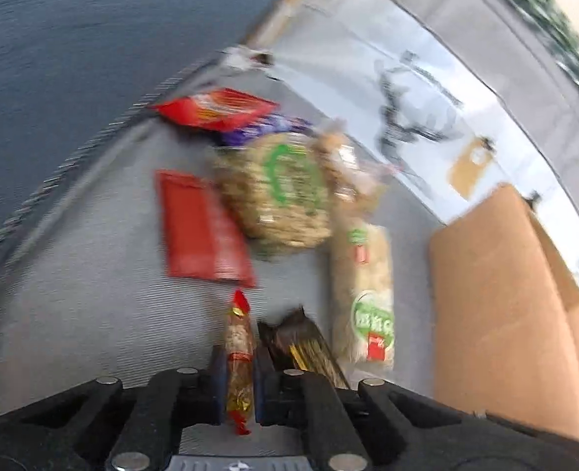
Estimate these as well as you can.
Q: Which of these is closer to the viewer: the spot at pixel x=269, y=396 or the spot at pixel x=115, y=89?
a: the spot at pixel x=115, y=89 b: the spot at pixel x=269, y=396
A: b
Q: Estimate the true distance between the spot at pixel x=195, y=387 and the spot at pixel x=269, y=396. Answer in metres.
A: 0.021 m
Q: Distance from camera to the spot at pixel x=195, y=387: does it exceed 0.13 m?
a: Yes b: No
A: b
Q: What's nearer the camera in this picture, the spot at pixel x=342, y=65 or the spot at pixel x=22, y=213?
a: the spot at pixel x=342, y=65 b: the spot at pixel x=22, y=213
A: b
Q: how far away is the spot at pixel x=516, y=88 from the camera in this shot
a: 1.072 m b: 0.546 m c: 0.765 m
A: b
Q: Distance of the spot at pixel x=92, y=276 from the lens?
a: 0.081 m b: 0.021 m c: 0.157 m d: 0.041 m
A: c
